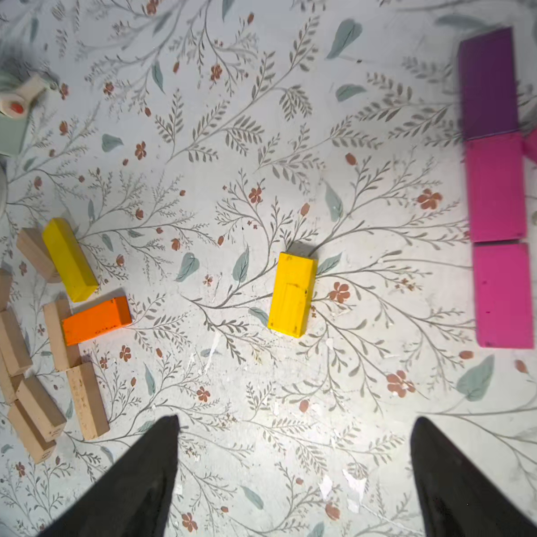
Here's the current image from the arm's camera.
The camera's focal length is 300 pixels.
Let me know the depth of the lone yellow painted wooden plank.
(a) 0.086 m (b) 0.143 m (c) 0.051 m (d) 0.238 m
d
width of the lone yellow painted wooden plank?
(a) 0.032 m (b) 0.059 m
a
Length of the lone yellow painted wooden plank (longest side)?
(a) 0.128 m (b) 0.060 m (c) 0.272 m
b
